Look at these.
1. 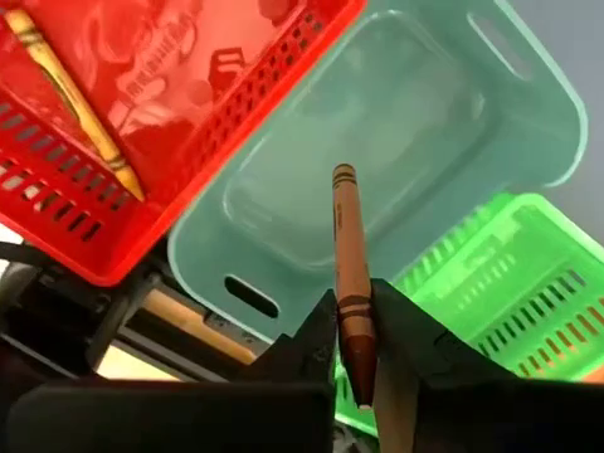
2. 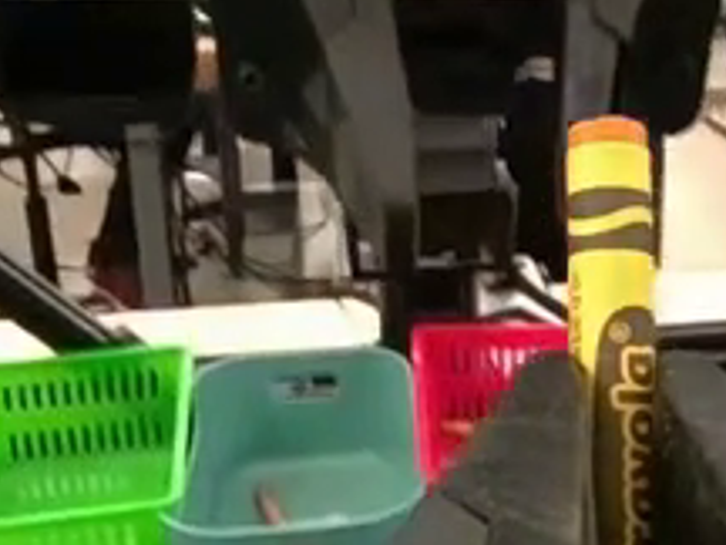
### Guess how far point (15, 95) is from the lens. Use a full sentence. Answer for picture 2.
Point (15, 95) appears at a camera distance of 22.1cm.

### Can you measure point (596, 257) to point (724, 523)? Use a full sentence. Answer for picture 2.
Point (596, 257) and point (724, 523) sit about 3.7cm from each other.

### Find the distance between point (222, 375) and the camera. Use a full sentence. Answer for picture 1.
The camera is separated from point (222, 375) by 24.9cm.

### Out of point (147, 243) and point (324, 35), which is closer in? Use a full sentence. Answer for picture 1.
The nearer to the camera, of point (147, 243) and point (324, 35), is point (324, 35).

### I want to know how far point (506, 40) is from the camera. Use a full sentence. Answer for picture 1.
The image puts point (506, 40) at a depth of 14.1cm.

